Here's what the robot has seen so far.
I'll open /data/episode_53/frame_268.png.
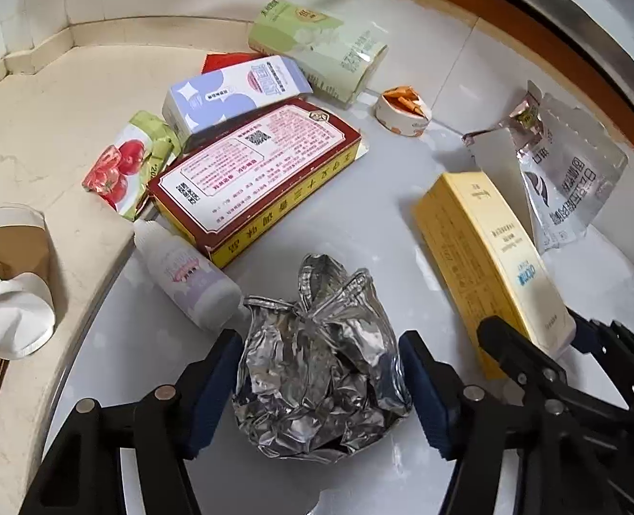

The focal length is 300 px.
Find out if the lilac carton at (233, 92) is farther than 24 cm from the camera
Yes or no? No
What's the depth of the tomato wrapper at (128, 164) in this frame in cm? 13.4 cm
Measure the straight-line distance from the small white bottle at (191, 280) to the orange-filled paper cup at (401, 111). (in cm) 19.6 cm
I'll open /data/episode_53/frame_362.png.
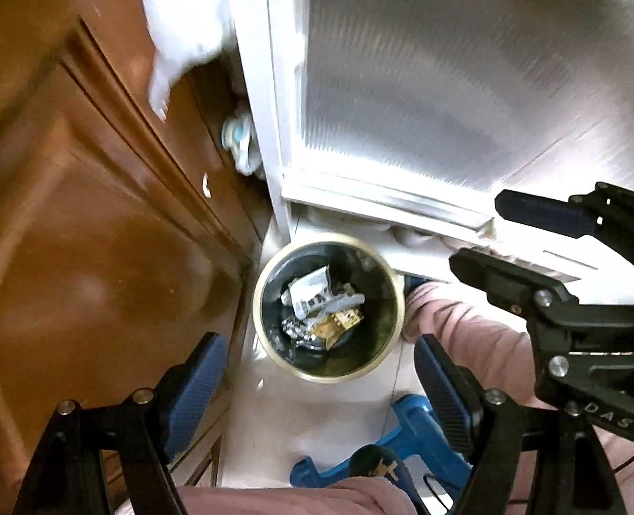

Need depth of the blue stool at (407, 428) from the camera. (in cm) 53.9 cm
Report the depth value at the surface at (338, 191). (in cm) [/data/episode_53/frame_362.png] 30.3 cm
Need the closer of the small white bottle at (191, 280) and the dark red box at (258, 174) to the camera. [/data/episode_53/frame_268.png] The small white bottle
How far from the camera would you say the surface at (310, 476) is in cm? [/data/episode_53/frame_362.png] 53.8 cm
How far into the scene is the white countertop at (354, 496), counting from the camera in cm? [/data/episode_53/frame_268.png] 10.2 cm
